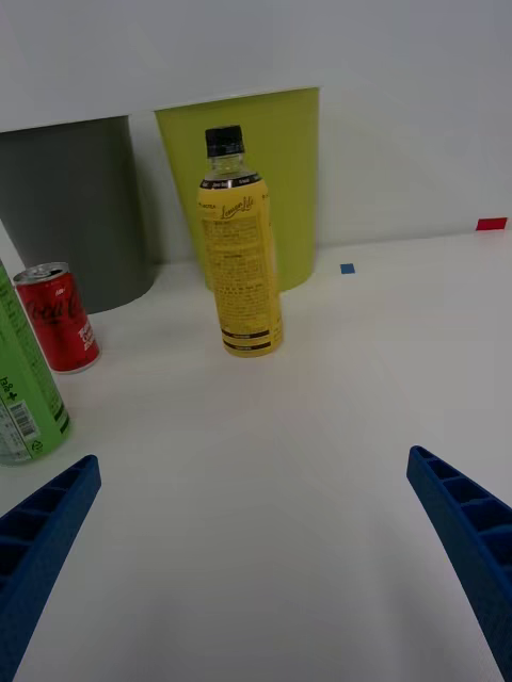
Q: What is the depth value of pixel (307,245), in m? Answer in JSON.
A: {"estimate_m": 0.550}
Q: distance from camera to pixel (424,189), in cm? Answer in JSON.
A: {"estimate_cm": 63.0}
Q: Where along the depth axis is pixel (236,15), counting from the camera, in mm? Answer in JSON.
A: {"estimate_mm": 523}
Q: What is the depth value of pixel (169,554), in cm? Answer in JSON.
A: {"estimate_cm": 24.3}
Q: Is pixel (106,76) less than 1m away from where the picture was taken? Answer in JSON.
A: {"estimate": true}
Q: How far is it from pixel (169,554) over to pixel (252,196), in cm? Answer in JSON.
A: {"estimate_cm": 26.8}
